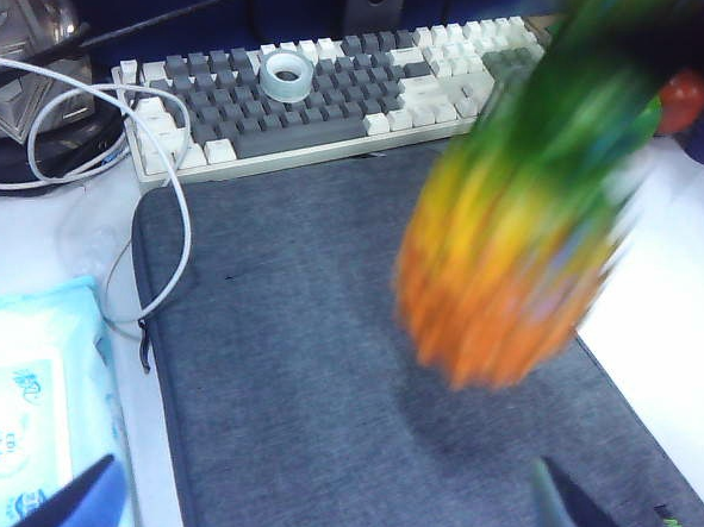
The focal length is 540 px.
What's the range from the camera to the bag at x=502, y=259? I'd estimate 22.0cm.
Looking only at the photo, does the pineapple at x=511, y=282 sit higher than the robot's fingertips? Yes.
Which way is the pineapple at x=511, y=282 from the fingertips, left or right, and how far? Probably 6.3cm right.
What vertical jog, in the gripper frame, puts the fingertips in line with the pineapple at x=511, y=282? Move the gripper 4.2cm down.
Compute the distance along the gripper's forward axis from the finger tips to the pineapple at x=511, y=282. Something like 12.4cm.
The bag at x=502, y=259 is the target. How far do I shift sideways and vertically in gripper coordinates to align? It's 5.8cm right and 3.2cm down.
